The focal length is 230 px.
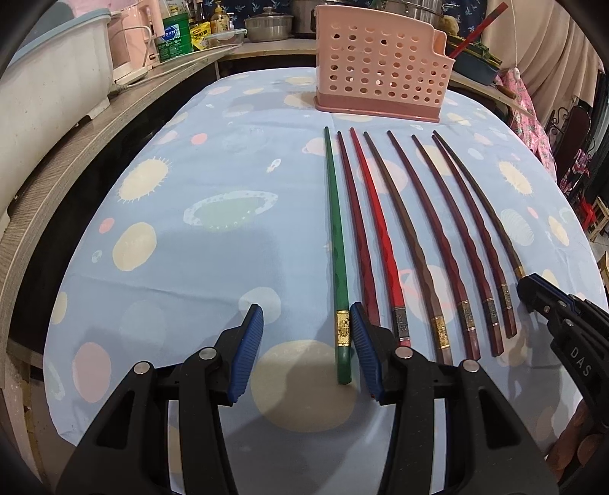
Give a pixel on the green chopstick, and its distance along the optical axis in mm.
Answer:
[335, 244], 151 mm

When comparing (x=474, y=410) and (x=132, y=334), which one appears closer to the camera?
(x=474, y=410)

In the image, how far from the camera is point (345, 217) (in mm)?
165

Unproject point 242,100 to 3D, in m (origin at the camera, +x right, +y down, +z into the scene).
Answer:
(-0.096, -0.224, 0.298)

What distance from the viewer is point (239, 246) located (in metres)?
0.15

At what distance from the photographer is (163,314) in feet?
0.40

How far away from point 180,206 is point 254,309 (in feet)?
0.39

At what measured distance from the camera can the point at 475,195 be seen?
18.2 centimetres

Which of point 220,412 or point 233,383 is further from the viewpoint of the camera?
point 220,412

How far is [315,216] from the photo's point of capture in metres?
0.17

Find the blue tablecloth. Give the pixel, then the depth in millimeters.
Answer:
(198, 244), 152 millimeters

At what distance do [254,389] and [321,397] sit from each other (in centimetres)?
3.4

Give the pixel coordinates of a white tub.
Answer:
[46,76]

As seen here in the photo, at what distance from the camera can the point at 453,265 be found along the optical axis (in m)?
0.14

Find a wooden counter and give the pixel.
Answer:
(113, 114)

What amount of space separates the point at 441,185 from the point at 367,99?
152 mm

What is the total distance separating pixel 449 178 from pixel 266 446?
25.8 centimetres

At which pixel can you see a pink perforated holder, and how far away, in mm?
(376, 60), 202 mm

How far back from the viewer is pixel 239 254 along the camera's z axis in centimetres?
14.8

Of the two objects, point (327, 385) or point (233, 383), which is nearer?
point (233, 383)

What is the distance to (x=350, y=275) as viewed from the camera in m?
0.14

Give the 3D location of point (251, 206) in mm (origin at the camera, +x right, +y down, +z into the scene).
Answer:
(-40, -30, 171)
